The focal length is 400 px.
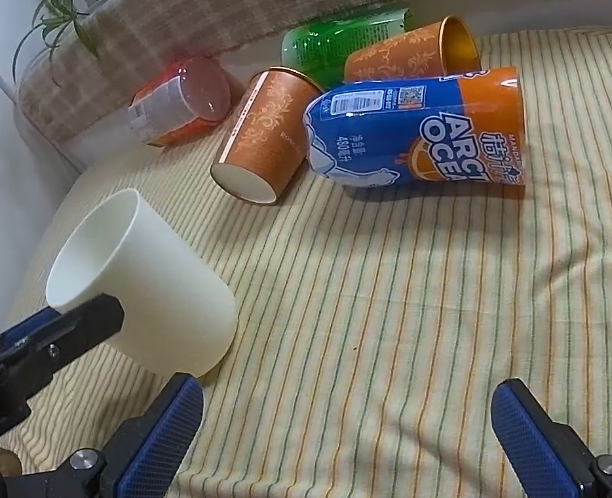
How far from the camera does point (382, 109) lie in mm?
204

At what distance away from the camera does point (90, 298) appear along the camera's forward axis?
16.0 centimetres

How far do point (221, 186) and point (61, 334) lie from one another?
0.18 metres

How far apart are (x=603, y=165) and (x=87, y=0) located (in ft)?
2.67

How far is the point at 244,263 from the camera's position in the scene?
27.3 centimetres

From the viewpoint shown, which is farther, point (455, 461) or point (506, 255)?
point (506, 255)

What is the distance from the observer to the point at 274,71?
11.18 inches

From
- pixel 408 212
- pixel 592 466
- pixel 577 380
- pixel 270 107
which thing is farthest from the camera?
pixel 270 107

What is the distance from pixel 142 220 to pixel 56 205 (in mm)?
559

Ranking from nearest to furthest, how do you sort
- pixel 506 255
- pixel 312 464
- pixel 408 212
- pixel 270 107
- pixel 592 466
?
pixel 592 466 → pixel 312 464 → pixel 506 255 → pixel 408 212 → pixel 270 107

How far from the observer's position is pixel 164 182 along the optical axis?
414 mm

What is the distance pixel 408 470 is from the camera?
148mm

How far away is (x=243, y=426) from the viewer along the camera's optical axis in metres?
0.20

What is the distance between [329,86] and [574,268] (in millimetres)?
250

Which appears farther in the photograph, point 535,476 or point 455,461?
point 455,461

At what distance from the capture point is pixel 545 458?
0.07 metres

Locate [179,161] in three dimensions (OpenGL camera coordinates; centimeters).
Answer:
(-14.2, 9.7, -42.6)

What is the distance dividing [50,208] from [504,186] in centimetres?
67.4

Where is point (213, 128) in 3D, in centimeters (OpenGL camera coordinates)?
(-10.5, 13.4, -42.9)

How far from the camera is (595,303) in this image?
0.15m

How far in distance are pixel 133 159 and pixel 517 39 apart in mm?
477

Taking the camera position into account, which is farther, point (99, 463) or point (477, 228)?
point (477, 228)

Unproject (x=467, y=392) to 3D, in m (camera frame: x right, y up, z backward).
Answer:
(0.070, -0.062, -0.158)
